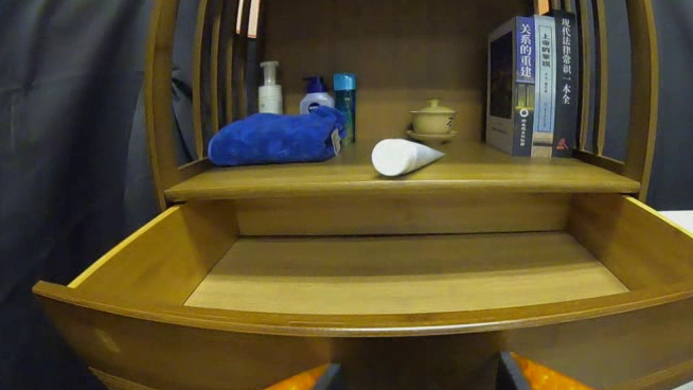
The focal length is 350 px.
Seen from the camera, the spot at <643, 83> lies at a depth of 10.5 inches.
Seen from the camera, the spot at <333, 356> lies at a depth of 5.4 inches.
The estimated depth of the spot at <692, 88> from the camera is 29.3 inches.
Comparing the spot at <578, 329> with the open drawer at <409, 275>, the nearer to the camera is the spot at <578, 329>.
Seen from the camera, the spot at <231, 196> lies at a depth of 14.0 inches.
